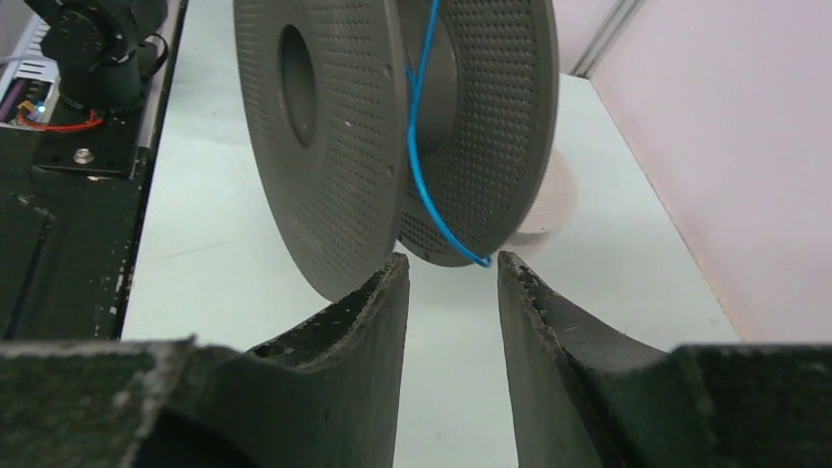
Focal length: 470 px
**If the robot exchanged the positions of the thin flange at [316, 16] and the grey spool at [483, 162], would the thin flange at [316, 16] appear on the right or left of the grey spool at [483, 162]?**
right

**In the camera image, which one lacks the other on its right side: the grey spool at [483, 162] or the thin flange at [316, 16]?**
the grey spool

